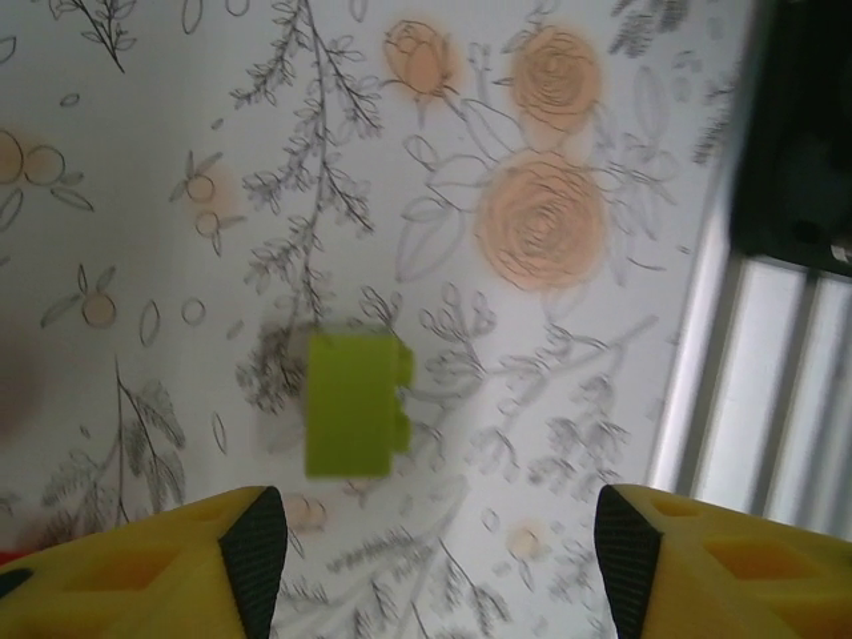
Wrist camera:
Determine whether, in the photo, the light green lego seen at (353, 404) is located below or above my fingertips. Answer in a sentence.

In the photo, the light green lego seen at (353, 404) is above the fingertips.

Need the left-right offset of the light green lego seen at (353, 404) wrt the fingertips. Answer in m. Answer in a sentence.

The side offset from the fingertips to the light green lego seen at (353, 404) works out to 0.018 metres to the left.

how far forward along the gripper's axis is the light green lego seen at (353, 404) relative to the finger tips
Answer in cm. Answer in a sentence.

Ignoring sideways offset, the light green lego seen at (353, 404) is ahead of the fingertips along the tool axis by 2.3 centimetres.

